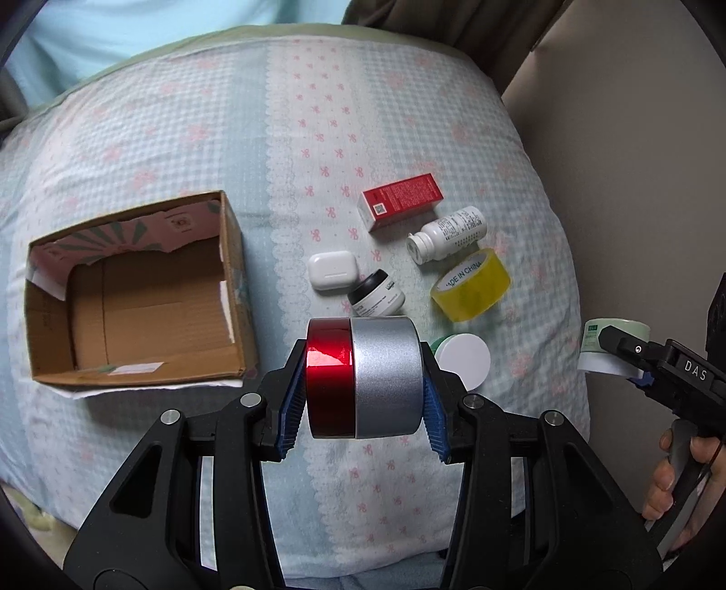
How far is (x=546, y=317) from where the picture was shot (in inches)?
15.24

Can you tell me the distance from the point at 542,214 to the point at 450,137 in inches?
8.93

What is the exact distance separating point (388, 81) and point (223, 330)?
0.49 m

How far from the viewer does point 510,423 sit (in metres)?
0.07

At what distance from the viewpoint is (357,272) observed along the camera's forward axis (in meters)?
0.33

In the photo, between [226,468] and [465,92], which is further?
[465,92]

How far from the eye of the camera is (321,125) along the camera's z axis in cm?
37.4

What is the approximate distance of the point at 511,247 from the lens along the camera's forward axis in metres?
0.40

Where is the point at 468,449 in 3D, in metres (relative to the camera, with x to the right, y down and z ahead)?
(0.029, 0.047, 0.062)

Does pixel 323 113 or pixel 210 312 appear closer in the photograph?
pixel 210 312

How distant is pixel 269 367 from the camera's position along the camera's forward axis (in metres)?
0.30

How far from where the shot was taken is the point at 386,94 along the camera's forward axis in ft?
1.36

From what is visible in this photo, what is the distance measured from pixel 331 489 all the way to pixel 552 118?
0.89 metres

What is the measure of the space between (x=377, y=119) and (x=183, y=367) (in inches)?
17.03

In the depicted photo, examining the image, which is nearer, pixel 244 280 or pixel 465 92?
pixel 244 280

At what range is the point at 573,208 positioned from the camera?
0.53 metres

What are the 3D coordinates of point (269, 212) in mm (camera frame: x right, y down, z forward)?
(-118, -83, 333)
